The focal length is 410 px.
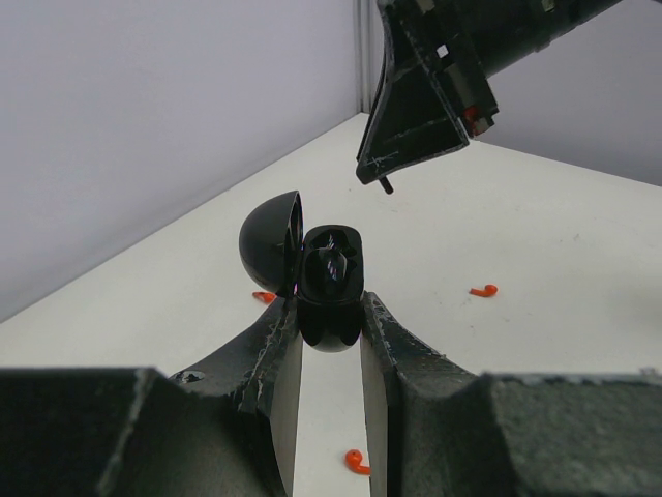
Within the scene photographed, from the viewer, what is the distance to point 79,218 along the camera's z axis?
57.8cm

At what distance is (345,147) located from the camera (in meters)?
0.826

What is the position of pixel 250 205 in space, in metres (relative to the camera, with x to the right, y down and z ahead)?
(-0.138, -0.080, 0.694)

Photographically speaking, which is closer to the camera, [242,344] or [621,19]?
[242,344]

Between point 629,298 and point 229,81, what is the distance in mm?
660

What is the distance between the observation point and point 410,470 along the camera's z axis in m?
0.061

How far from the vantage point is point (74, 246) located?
58.8 centimetres

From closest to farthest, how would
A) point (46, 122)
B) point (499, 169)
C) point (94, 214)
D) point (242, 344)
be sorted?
point (242, 344) < point (46, 122) < point (94, 214) < point (499, 169)

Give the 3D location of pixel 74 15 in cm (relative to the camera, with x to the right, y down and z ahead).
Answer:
(-31.0, -28.7, 48.6)

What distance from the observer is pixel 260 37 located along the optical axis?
692mm

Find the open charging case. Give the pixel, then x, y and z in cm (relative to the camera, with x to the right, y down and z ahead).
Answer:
(331,264), at (0.0, 0.4, 12.0)

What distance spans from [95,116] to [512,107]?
0.706 m

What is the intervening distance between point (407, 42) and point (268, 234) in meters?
0.168

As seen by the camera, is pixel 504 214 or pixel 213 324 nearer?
pixel 213 324

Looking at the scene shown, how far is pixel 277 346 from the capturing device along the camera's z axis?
0.308 feet

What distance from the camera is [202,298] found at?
535 millimetres

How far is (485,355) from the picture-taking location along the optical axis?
436mm

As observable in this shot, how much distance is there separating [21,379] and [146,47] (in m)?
0.646
